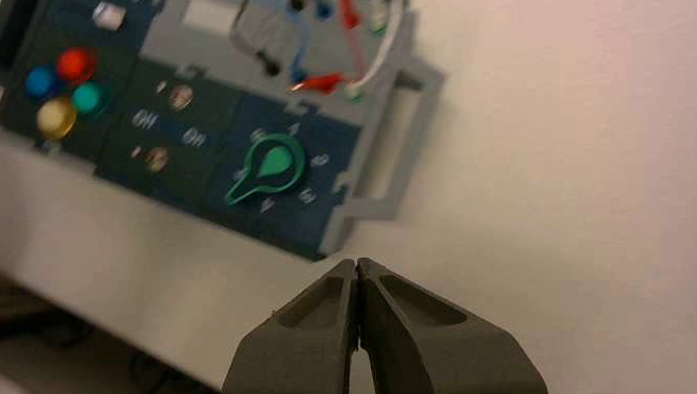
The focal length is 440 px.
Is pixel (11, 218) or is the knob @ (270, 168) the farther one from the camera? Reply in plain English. Farther: pixel (11, 218)
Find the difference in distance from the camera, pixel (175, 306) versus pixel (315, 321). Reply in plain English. Pixel (175, 306) is farther by 338 millimeters.
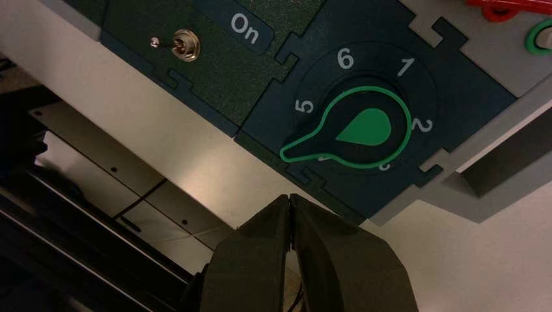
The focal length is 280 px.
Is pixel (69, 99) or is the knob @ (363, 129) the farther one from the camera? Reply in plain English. Farther: pixel (69, 99)
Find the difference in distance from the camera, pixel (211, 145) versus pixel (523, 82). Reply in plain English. Pixel (211, 145) is farther by 158 millimeters.
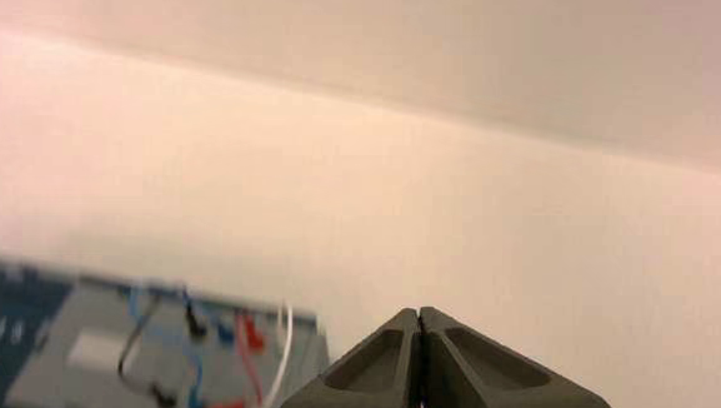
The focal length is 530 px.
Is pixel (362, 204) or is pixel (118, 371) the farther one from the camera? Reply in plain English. Farther: pixel (362, 204)
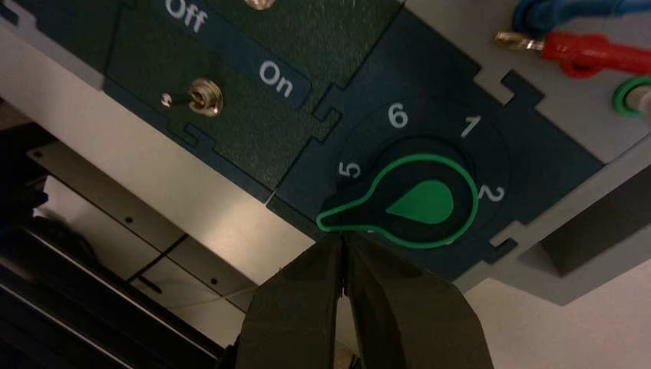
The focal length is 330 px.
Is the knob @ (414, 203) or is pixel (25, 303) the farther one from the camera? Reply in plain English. Farther: pixel (25, 303)
